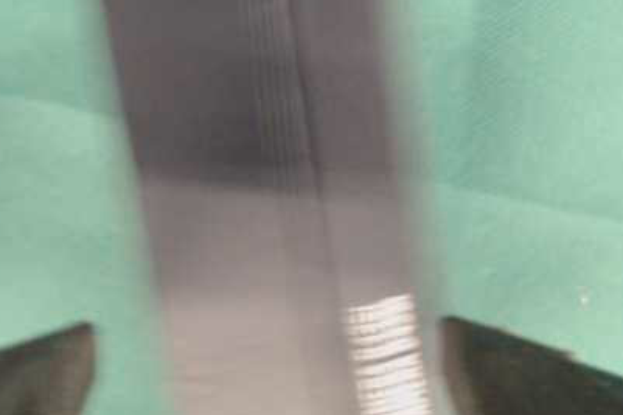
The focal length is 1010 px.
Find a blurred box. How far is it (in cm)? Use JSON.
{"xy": [274, 350], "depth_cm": 18.2}
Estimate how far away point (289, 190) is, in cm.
17.5
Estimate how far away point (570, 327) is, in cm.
26.7
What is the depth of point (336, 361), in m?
0.182
